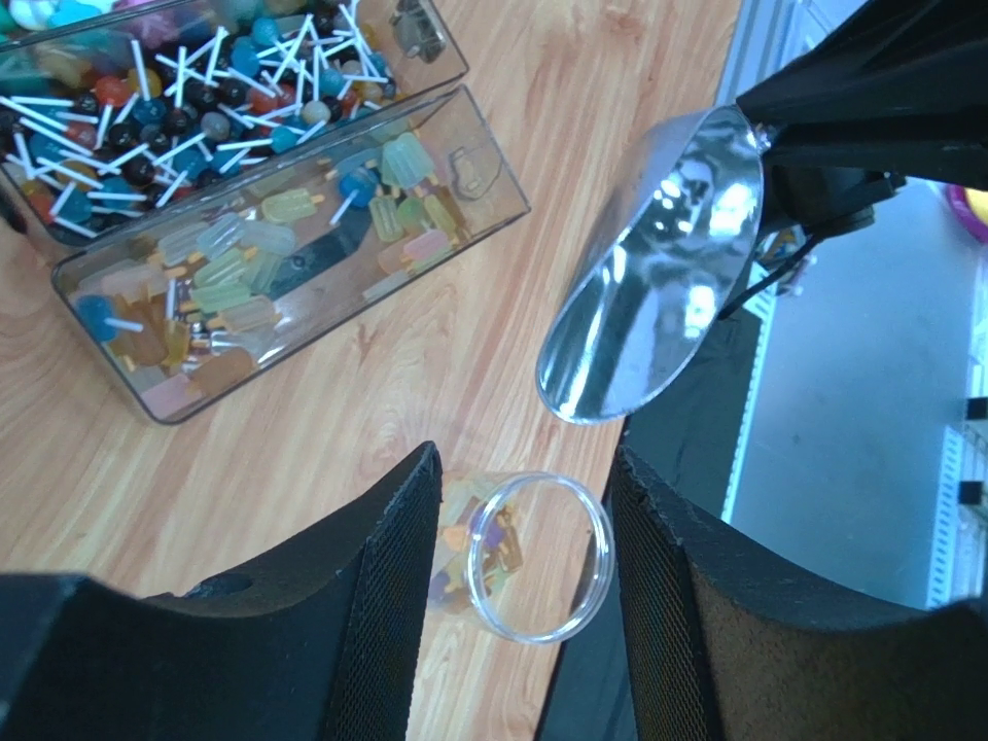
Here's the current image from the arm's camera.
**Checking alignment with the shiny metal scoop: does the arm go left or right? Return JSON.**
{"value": "right"}

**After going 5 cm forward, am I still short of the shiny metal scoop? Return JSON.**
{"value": true}

